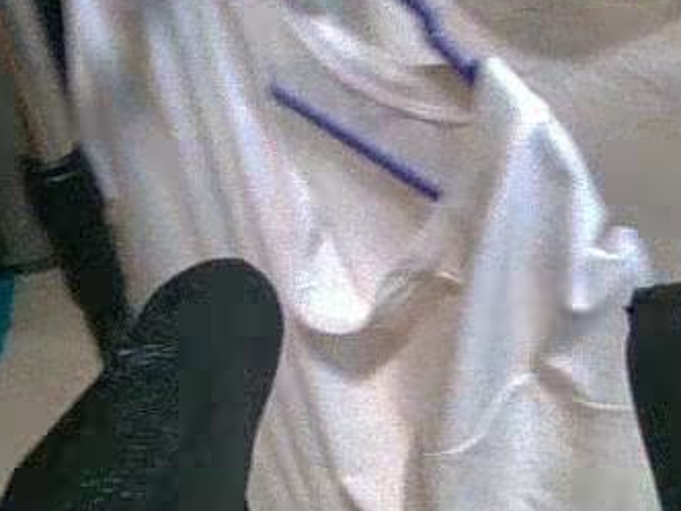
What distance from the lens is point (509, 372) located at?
1.066 feet

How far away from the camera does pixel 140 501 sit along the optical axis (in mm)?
62

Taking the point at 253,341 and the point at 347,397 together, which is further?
the point at 347,397

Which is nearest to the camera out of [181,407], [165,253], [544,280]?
[181,407]

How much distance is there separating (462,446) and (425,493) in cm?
4.1

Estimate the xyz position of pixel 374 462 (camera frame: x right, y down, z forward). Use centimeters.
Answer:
(1.7, 10.0, 40.6)

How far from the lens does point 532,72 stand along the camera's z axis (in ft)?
1.119

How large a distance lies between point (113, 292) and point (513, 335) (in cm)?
19.1

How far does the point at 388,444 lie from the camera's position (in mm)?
396

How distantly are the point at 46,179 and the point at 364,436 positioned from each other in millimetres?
185

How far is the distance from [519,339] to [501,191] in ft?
0.201

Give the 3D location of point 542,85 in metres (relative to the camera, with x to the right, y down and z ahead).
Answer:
(0.084, -0.070, 0.341)

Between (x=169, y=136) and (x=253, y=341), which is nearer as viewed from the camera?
(x=253, y=341)

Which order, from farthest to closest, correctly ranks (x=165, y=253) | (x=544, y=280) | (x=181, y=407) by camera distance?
1. (x=165, y=253)
2. (x=544, y=280)
3. (x=181, y=407)

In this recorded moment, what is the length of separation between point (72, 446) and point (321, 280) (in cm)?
30.7

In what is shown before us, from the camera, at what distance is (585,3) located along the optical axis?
31.0 cm

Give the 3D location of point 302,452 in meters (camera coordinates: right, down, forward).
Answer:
(-0.019, 0.102, 0.434)

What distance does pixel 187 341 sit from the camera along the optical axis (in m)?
0.082

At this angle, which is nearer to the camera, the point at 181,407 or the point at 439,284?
the point at 181,407

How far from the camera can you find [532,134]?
0.906 ft

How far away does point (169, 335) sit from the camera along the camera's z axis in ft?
0.275

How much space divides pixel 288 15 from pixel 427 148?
0.254 feet

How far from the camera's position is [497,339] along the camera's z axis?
31.9cm
